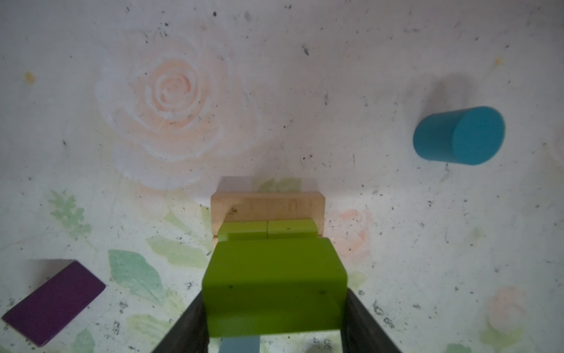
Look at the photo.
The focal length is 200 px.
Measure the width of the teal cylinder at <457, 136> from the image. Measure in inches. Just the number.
1.1
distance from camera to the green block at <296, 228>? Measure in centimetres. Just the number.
11.8
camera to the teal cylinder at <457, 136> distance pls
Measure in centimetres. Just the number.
10.8
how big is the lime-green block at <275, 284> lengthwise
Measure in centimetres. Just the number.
5.9
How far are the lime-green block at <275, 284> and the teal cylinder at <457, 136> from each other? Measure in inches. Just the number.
4.8
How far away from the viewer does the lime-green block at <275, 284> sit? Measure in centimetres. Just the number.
8.0
